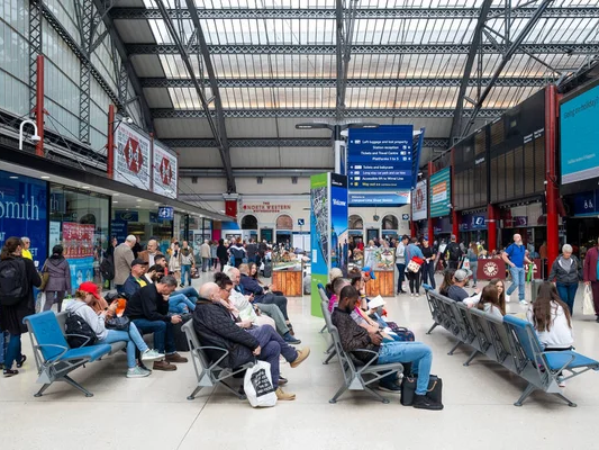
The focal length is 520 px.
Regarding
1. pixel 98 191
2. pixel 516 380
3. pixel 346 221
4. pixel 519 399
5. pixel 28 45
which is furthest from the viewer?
pixel 28 45

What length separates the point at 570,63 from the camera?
31991 mm

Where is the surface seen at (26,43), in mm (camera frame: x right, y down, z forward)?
(-9200, -6114, 17642)

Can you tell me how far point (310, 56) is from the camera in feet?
102

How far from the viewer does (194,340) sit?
4.89 meters

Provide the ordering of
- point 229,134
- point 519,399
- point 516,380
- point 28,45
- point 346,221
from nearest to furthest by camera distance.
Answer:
point 519,399, point 516,380, point 346,221, point 28,45, point 229,134

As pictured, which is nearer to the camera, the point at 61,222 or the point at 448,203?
the point at 61,222

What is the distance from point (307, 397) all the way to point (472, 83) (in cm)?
3052

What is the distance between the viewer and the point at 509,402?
4.96 metres

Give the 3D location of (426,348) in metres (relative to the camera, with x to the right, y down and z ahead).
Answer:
(1.17, 1.13, 4.82)

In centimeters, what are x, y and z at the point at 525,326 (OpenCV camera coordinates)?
(199, 90, 464)

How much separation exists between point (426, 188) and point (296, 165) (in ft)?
34.3

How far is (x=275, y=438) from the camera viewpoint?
13.3 ft

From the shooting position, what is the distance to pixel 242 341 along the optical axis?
15.7 ft

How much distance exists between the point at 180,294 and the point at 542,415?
222 inches

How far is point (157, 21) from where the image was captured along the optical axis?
28.5 meters

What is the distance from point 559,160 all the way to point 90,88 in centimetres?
2012

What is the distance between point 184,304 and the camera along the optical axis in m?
8.06

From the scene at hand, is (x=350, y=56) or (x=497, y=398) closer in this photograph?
(x=497, y=398)

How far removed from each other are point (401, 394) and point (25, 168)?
7.74m

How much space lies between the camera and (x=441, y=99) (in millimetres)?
33936

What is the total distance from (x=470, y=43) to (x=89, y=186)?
23921 millimetres

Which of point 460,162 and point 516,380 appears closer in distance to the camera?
point 516,380
